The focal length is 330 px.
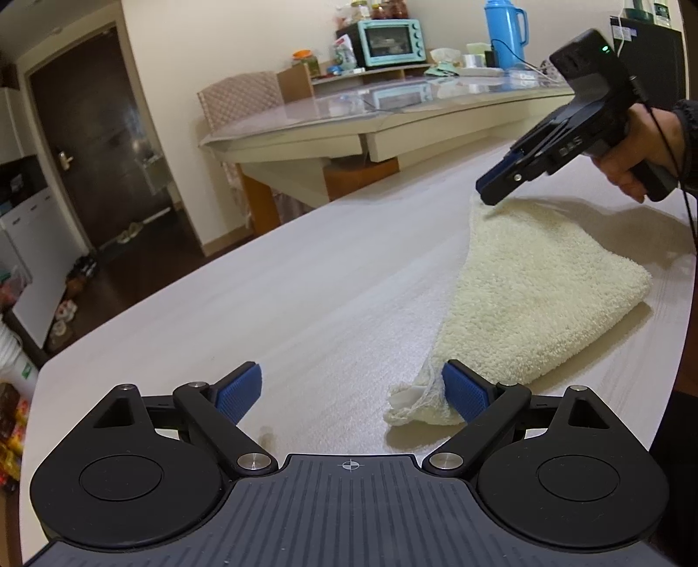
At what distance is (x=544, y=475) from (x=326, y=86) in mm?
1944

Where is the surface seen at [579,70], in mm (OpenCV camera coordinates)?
(209, -199, 191)

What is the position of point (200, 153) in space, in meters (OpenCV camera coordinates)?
(-0.807, -0.730, 1.524)

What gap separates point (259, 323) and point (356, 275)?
0.281ft

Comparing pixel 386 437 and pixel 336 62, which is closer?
pixel 386 437

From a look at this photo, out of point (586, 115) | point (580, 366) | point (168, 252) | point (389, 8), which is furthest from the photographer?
point (168, 252)

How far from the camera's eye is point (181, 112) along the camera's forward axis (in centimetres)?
136.4

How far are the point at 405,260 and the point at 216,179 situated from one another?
1686mm

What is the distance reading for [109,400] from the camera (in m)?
0.076

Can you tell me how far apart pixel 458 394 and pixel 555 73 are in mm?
1068

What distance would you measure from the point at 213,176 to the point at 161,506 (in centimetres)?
186.1

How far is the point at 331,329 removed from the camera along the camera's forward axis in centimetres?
22.0

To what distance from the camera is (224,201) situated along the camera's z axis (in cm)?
172.5

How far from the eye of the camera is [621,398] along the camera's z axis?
0.403 feet

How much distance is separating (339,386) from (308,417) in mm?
26

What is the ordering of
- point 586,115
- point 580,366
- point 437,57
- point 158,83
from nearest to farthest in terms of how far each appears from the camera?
1. point 580,366
2. point 586,115
3. point 437,57
4. point 158,83

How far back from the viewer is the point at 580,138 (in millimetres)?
194

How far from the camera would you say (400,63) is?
5.179 feet

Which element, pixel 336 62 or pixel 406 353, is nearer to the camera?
pixel 406 353

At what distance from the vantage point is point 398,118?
1.269 feet

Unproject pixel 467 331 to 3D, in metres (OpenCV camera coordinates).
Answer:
(0.065, 0.024, 0.171)

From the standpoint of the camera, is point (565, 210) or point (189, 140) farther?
point (189, 140)

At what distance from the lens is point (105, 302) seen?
1704mm
